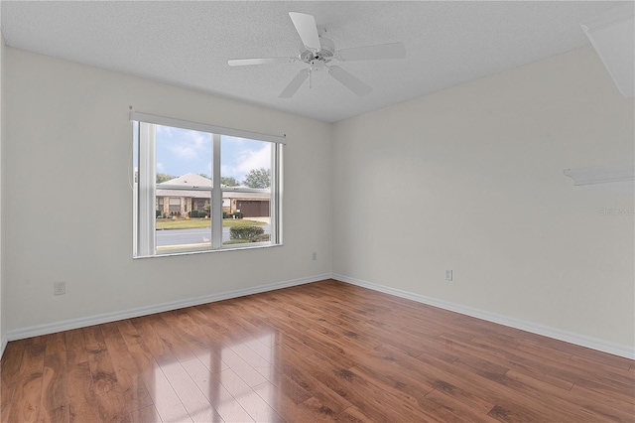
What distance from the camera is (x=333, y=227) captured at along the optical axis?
4.95m

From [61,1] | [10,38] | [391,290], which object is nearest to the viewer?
[61,1]

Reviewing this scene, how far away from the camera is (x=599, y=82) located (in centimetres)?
251

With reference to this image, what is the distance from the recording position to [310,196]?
4715mm

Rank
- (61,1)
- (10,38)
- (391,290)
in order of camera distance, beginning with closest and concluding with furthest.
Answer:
(61,1) → (10,38) → (391,290)

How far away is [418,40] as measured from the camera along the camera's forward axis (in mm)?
2480

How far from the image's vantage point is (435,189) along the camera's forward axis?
3.63m

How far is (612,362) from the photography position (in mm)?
2309

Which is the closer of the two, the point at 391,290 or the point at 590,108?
the point at 590,108

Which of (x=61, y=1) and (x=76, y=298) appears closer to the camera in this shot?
(x=61, y=1)

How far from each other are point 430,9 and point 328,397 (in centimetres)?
256

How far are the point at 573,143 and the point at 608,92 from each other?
1.39ft

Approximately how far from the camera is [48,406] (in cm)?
179

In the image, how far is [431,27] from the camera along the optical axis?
2.31 m

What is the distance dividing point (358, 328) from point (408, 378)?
2.92 ft

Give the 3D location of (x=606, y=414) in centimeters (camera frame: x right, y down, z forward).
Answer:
(160, 112, 174)

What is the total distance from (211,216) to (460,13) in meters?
3.16

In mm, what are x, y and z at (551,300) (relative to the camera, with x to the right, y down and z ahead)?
(2059, 782, 2766)

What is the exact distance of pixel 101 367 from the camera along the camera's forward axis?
7.24 ft

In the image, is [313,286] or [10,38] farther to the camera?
[313,286]

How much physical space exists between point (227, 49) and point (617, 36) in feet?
8.90

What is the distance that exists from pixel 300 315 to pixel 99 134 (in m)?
2.66

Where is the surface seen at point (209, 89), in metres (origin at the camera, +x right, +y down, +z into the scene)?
(-1.22, -1.38, 3.56)
